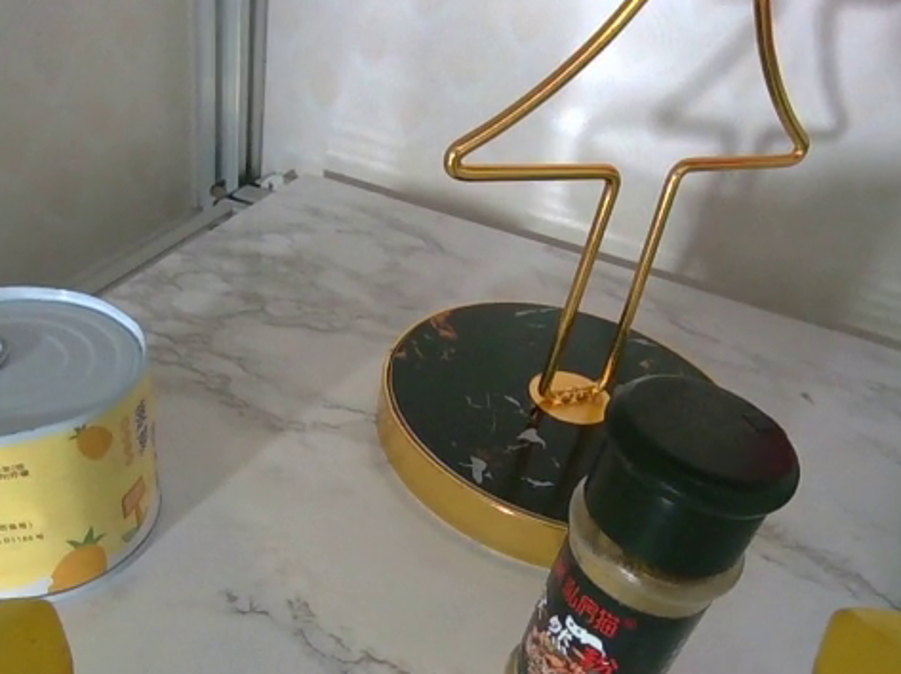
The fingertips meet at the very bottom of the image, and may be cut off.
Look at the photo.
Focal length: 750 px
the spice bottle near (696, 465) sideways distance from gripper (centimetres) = right 4.9
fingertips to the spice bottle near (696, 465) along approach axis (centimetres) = 5.3
